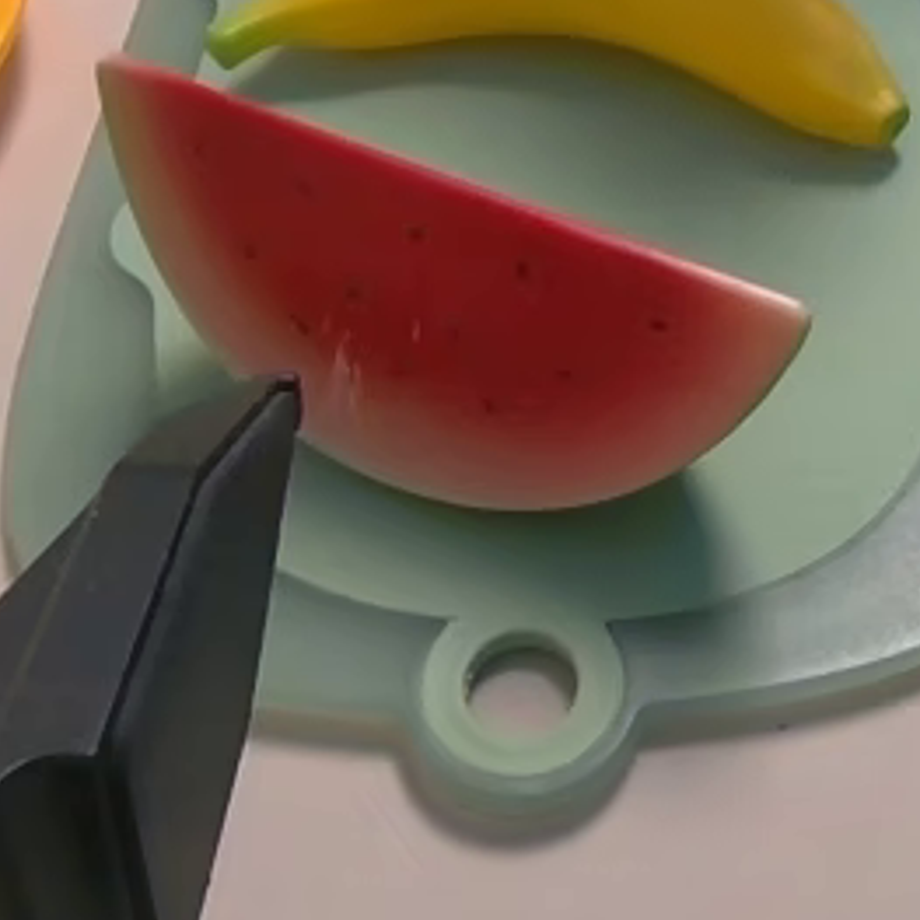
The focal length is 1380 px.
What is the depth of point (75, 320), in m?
0.29
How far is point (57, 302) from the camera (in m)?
0.30
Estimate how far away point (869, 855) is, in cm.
21.2
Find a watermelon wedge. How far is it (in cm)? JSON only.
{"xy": [491, 351], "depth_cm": 21.7}
